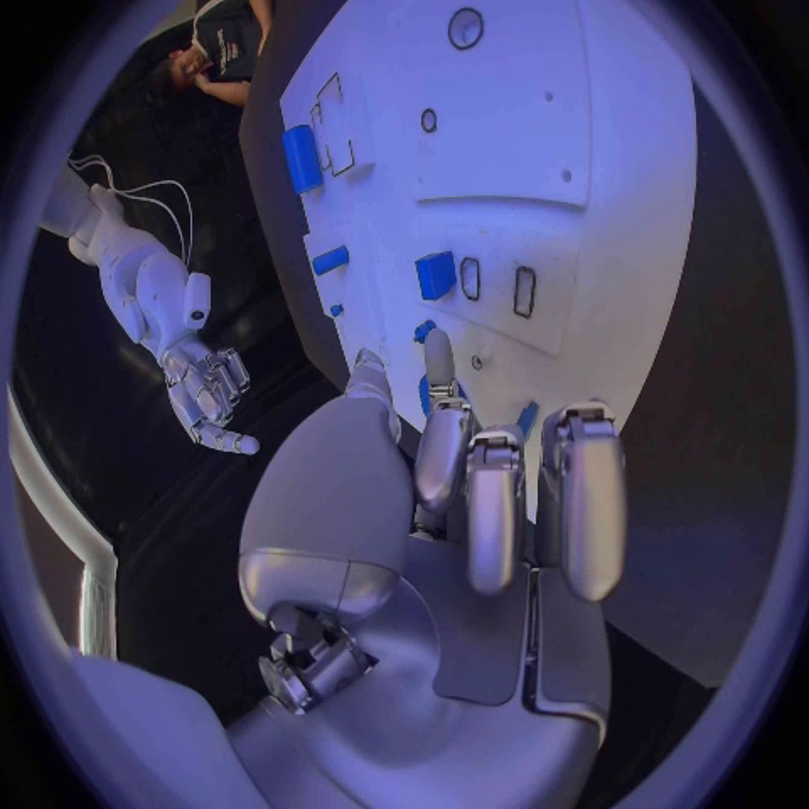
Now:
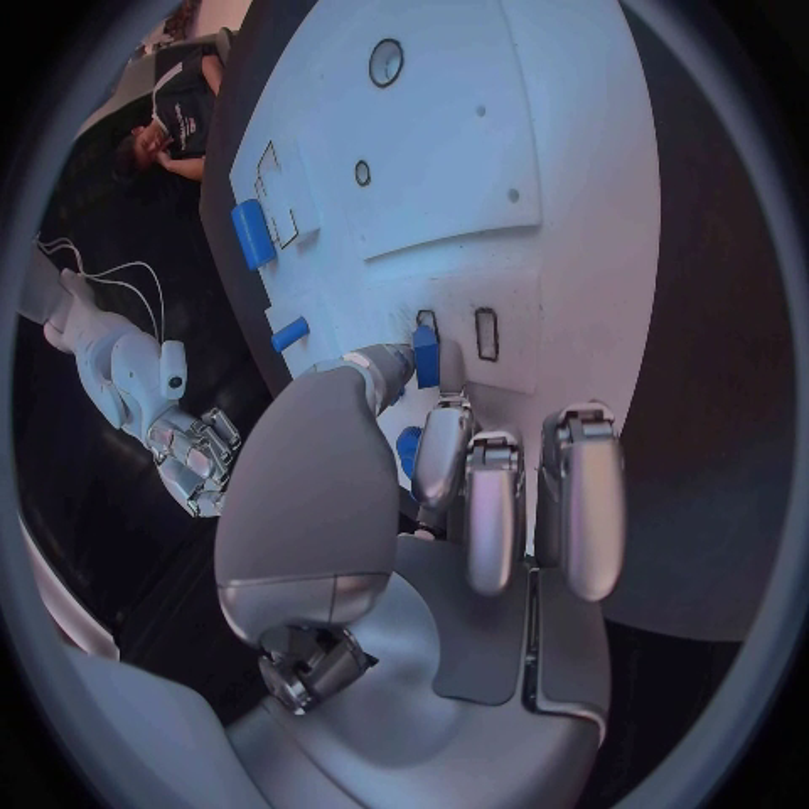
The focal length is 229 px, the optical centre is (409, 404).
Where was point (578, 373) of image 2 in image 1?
[600, 348]
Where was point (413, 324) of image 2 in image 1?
[457, 269]
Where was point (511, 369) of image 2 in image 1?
[541, 329]
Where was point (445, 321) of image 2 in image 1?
[488, 272]
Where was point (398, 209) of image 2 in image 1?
[459, 161]
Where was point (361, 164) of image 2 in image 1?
[428, 112]
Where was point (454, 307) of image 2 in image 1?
[498, 261]
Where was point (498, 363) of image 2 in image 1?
[530, 320]
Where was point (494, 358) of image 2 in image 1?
[528, 315]
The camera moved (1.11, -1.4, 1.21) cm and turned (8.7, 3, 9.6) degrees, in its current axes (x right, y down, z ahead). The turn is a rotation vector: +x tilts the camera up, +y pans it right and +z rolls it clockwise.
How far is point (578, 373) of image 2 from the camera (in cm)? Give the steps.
Match in image 1: (600, 348)
Lens distortion: too large to triangulate
Depth by eye ≈ 9.8 cm
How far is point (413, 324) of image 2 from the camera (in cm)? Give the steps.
Match in image 1: (457, 269)
Lens distortion: too large to triangulate
Depth by eye ≈ 14.1 cm
